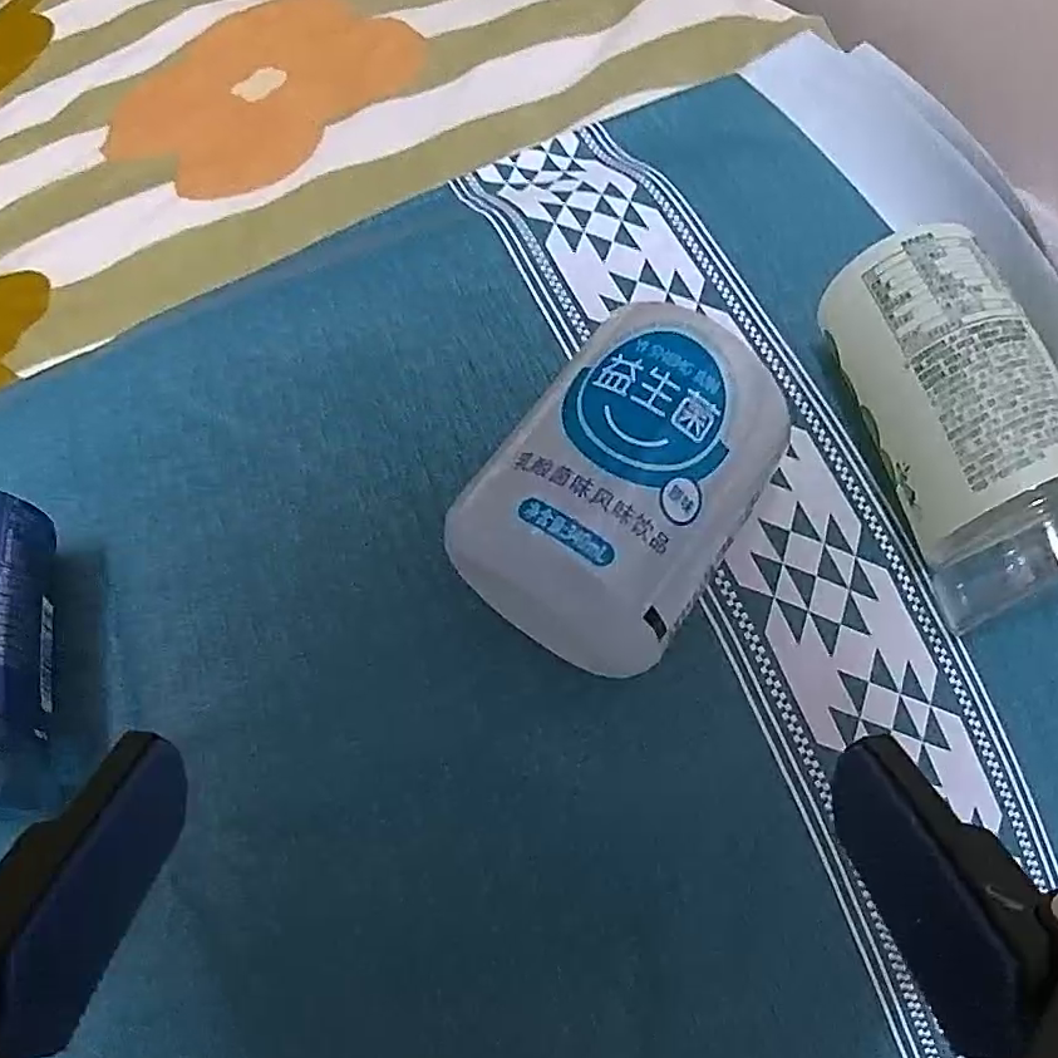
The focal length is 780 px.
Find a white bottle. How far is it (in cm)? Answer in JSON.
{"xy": [595, 526], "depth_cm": 15.5}
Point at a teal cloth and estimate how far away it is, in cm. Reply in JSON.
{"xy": [503, 974], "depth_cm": 17.3}
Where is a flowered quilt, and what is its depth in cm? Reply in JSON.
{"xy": [288, 57], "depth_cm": 58.0}
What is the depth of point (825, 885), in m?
0.178
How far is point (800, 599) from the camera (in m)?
0.208
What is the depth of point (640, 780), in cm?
19.2
